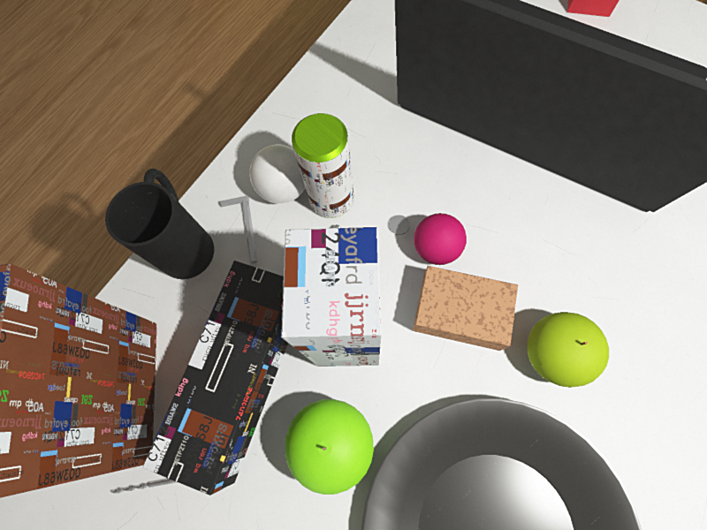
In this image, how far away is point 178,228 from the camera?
44.0cm

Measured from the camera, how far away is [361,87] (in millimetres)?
595

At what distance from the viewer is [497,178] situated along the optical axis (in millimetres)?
545

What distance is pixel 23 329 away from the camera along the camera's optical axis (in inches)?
12.15

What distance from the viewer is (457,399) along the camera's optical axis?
46.9 cm

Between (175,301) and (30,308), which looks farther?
(175,301)

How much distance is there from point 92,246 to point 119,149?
1.056ft

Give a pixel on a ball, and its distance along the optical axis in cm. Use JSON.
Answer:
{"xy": [277, 174], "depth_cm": 49.0}

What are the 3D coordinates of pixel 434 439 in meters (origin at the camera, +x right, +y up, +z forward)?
(0.079, -0.171, 0.445)

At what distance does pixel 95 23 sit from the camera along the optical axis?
5.187ft

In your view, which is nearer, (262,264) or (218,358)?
(218,358)

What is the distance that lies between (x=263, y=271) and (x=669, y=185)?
41.4cm

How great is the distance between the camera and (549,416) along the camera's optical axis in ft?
1.442

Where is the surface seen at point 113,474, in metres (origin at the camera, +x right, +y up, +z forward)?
(-0.244, -0.214, 0.461)

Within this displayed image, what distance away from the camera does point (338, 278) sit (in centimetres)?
30.4

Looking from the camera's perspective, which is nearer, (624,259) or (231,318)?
(231,318)

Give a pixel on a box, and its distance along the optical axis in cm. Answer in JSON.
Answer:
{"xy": [224, 384], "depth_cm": 41.3}

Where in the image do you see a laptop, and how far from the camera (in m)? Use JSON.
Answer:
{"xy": [557, 94], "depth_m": 0.415}

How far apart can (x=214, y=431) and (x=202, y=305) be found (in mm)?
159

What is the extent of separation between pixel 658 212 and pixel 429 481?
39.7 cm
